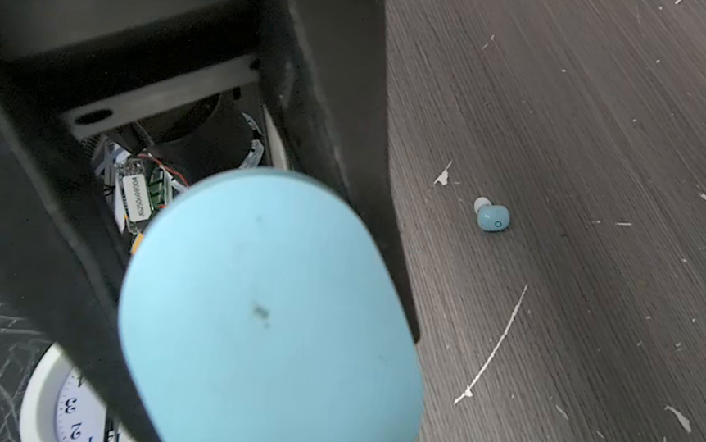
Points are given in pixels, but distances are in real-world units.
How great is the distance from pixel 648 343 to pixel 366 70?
26.6cm

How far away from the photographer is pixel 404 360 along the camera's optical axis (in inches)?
4.16

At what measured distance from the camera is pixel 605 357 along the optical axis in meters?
0.298

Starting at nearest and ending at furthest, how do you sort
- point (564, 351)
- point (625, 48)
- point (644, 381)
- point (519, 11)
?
point (644, 381), point (564, 351), point (625, 48), point (519, 11)

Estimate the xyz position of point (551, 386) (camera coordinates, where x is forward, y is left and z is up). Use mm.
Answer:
(302, -113, -88)

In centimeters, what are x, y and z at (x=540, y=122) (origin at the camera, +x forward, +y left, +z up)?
(38.2, -13.7, 6.7)

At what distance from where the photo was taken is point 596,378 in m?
0.296

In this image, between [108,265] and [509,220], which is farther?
[509,220]

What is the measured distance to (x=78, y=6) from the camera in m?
0.104

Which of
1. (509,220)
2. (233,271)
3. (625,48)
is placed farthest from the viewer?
(625,48)

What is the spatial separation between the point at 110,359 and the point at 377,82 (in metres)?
0.066

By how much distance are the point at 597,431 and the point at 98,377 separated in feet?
0.851

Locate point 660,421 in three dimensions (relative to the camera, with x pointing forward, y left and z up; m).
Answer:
(0.275, -0.166, -0.102)

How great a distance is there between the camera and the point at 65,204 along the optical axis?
0.107 meters

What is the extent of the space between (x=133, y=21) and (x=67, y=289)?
0.046m

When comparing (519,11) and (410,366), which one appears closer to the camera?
(410,366)

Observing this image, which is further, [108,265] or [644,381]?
[644,381]

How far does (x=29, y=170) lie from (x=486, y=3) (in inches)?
16.59

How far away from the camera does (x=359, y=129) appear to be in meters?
0.111

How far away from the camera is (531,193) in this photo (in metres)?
0.359

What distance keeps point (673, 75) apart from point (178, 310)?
0.393m

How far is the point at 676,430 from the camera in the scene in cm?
27.1

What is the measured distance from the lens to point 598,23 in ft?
1.334
